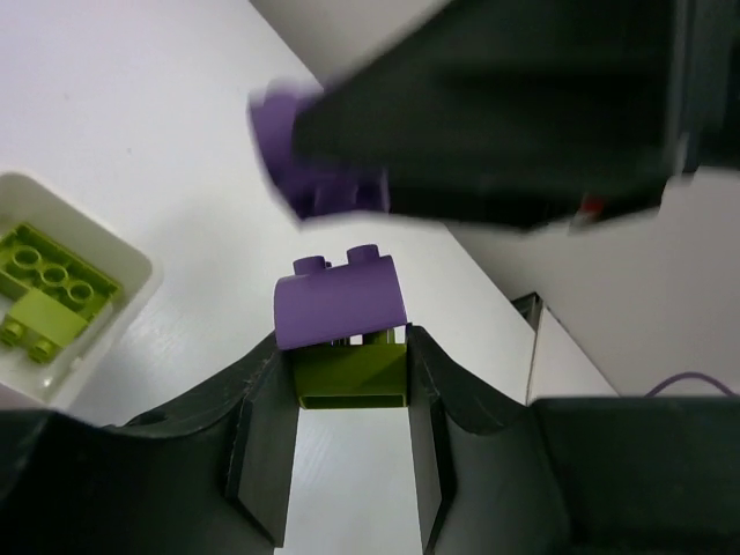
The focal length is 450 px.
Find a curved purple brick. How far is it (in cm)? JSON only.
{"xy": [325, 305], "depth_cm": 11.5}
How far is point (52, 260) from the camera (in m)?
0.26
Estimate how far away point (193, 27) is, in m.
0.45
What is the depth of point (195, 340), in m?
0.32
